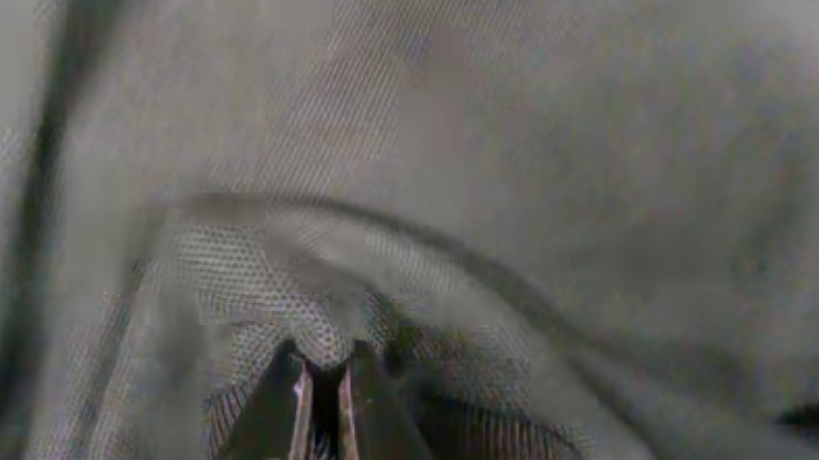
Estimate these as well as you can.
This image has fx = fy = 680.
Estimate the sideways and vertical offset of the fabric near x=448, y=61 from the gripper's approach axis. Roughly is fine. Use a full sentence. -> The sideways and vertical offset from the gripper's axis to the fabric near x=448, y=61 is 2 cm right and 3 cm up.
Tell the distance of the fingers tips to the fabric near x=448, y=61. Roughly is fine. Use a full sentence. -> The separation between the fingertips and the fabric near x=448, y=61 measures 6 cm.
